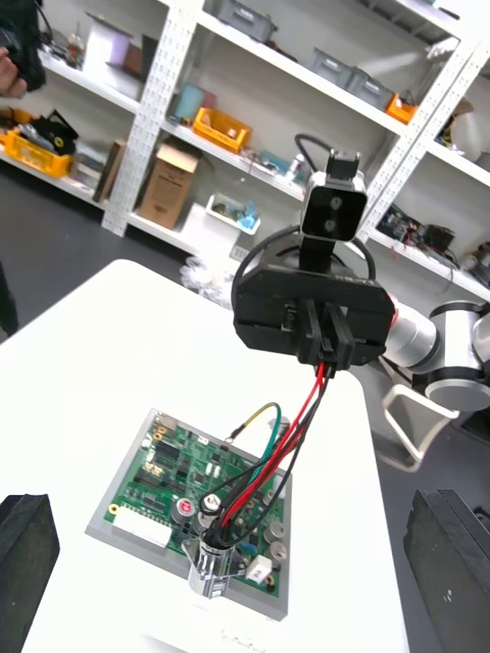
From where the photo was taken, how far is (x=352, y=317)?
0.971 feet

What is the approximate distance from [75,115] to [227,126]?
994 mm

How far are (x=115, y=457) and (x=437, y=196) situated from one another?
2.685 meters

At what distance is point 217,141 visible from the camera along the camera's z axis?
226.6 centimetres

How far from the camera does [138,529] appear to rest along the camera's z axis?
0.350 metres

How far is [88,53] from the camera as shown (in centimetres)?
216.6

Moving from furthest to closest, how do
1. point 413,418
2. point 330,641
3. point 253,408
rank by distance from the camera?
point 413,418, point 253,408, point 330,641

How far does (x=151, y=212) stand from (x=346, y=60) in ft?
4.527

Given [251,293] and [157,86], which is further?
[157,86]

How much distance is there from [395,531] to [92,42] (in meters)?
2.770

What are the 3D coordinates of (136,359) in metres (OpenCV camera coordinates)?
(-0.196, 0.065, 0.745)

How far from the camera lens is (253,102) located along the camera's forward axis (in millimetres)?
2363

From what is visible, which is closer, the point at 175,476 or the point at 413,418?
the point at 175,476

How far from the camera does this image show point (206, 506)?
1.261 feet

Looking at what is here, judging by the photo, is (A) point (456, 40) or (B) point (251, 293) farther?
(A) point (456, 40)

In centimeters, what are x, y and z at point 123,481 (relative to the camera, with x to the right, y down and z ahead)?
(-11.4, 15.1, 38.4)

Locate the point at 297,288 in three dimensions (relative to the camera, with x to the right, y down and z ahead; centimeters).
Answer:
(4.0, -2.7, 28.9)

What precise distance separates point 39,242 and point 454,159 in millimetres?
2183

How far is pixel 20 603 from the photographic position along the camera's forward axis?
3.16 inches

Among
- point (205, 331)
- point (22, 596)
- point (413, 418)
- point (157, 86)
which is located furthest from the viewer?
point (157, 86)

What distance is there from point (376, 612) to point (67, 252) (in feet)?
6.619

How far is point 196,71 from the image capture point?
7.685 ft

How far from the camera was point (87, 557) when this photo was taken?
449 mm
